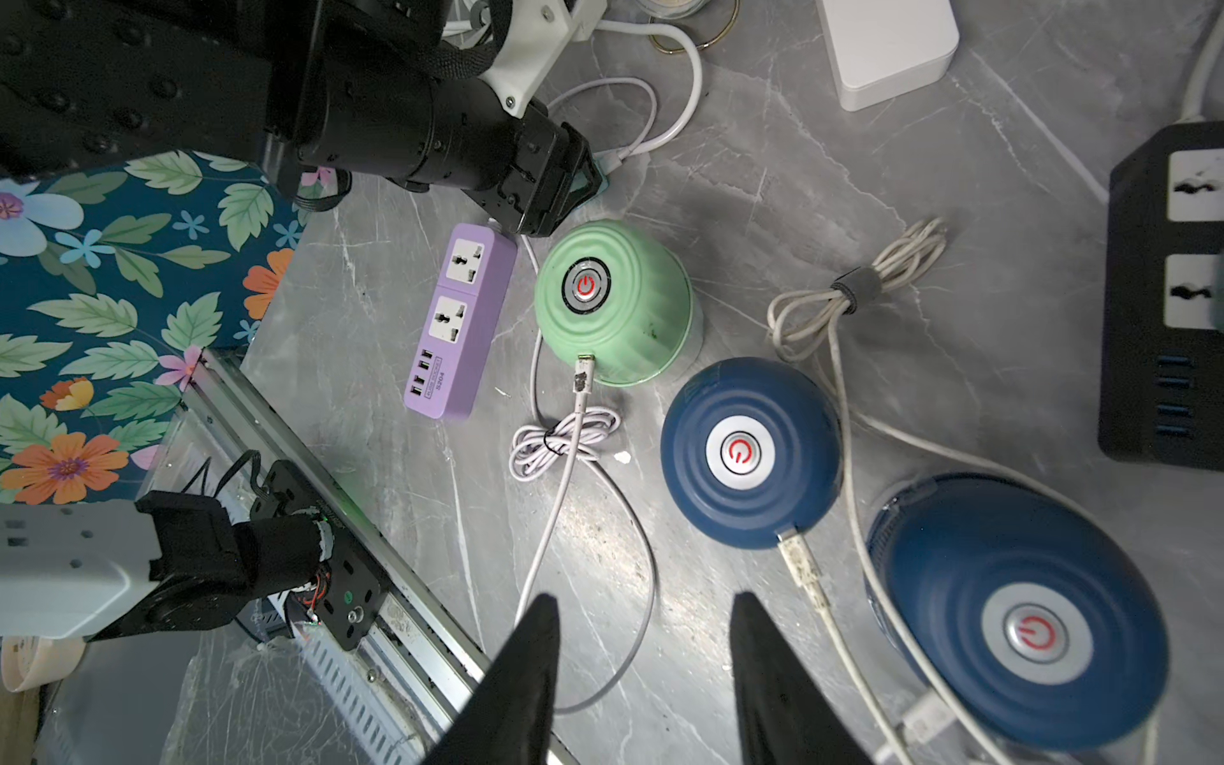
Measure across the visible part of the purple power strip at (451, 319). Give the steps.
Physical span: about 6.0 cm
Edge pixels: (428, 312), (494, 332)
Apparent span = sqrt((494 - 428)^2 + (332 - 312)^2) = 69 px
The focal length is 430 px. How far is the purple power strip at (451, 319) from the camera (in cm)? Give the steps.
Depth = focal length * physical span / apparent span = 430 * 6.0 / 69 = 37.4 cm
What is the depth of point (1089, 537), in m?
0.147
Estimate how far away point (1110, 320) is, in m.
0.229
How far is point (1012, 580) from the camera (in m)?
0.148
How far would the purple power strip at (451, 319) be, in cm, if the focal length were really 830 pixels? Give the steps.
Depth = focal length * physical span / apparent span = 830 * 6.0 / 69 = 72.2 cm
